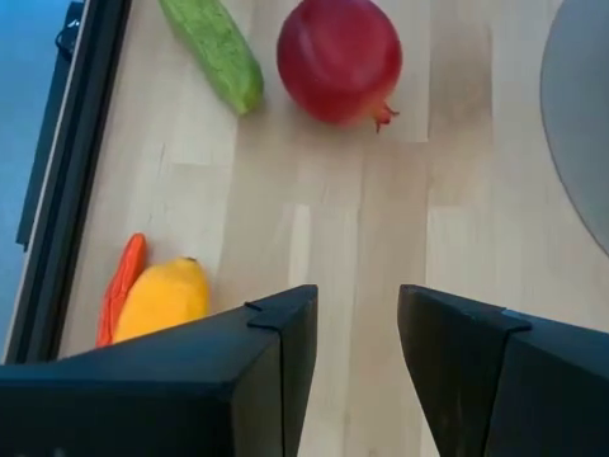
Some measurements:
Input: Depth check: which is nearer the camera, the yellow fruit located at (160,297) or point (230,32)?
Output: The yellow fruit located at (160,297).
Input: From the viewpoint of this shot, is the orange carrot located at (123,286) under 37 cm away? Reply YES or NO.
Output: YES.
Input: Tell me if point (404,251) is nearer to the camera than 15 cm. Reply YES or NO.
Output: NO.
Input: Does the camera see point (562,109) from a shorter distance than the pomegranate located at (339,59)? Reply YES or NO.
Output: NO.
